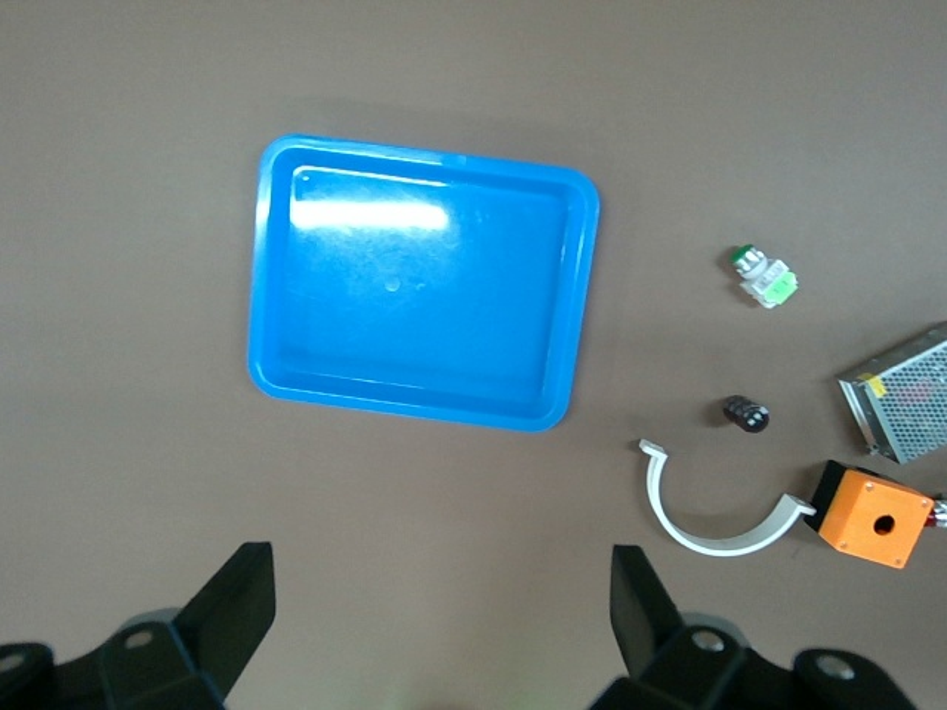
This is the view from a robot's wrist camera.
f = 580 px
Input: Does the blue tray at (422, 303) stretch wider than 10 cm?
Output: yes
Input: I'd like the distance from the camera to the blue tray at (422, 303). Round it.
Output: about 0.60 m
